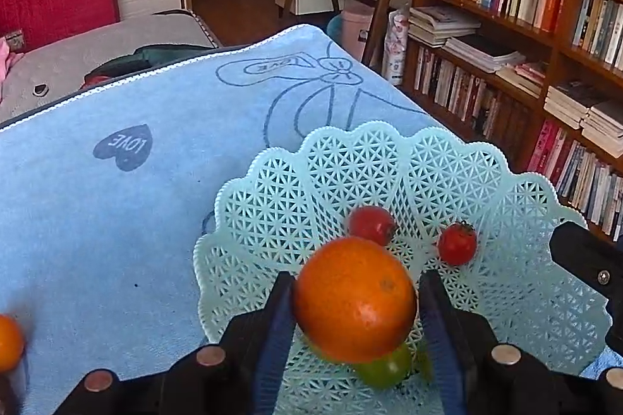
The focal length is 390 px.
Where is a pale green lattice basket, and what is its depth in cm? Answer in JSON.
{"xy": [299, 194], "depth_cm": 24.6}
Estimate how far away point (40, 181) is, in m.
0.272
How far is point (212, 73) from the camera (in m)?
0.426
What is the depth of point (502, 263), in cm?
23.4
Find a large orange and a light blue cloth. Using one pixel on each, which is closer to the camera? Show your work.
Large orange: pixel (355, 299), depth ~ 9.7 cm
Light blue cloth: pixel (77, 220), depth ~ 24.6 cm
Comparison: 9.7 < 24.6
Closer: large orange
